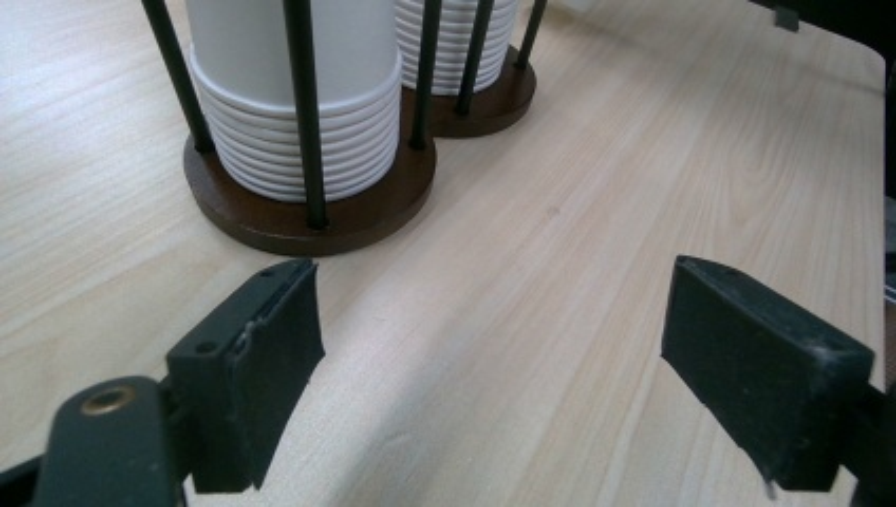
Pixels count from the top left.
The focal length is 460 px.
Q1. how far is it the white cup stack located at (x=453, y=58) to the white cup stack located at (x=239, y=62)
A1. ~0.113 m

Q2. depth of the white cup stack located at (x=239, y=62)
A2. ~0.141 m

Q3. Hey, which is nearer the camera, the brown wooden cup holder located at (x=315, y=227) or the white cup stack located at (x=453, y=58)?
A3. The brown wooden cup holder

